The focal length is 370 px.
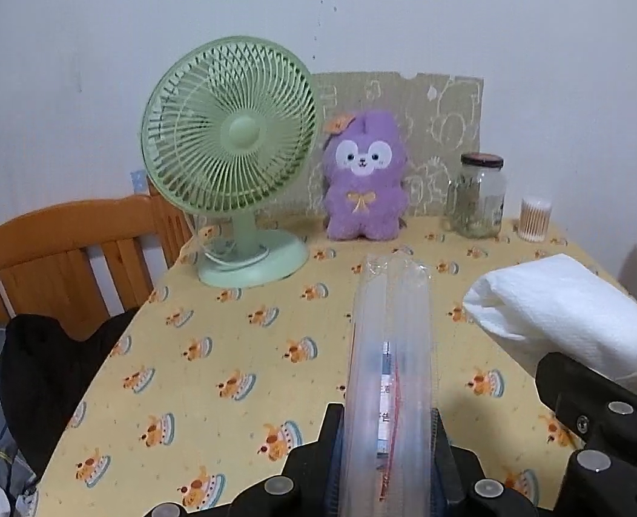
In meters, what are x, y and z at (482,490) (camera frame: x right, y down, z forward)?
(0.034, 0.049, 0.062)

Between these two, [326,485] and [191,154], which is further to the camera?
[191,154]

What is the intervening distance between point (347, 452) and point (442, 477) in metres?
0.03

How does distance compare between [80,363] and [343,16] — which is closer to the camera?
[343,16]

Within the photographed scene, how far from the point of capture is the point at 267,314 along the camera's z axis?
441 mm

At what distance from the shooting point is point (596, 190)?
0.64 meters

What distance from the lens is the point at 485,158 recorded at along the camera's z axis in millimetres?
553

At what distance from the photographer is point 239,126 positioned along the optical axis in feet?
1.25

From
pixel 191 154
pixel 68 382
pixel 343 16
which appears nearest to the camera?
pixel 191 154

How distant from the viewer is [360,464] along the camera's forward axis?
81 millimetres

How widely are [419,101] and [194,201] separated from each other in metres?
0.43

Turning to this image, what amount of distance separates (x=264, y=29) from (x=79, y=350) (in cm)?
80.8

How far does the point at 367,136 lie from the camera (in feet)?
1.96

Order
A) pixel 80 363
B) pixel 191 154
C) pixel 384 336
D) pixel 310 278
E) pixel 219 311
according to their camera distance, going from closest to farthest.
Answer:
pixel 384 336 → pixel 191 154 → pixel 219 311 → pixel 310 278 → pixel 80 363

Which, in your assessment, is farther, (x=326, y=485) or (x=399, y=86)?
(x=399, y=86)

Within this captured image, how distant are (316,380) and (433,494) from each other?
0.882 feet

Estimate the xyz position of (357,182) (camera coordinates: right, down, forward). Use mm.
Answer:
(59, -121, 586)

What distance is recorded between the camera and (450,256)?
1.782ft

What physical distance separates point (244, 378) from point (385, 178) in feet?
1.27

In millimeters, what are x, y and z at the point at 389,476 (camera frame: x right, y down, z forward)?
(16, 52, 77)

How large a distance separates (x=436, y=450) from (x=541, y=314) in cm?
5.4

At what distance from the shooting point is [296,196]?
27.95 inches

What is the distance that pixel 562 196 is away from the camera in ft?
2.15
